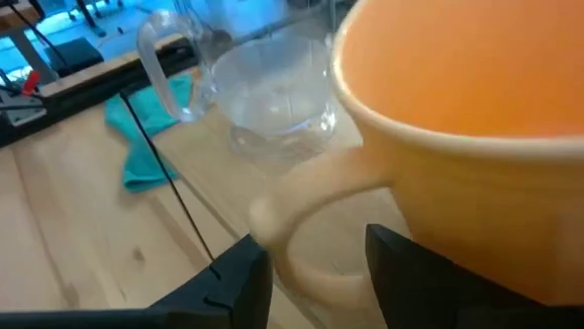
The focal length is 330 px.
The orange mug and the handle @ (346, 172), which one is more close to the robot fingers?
The handle.
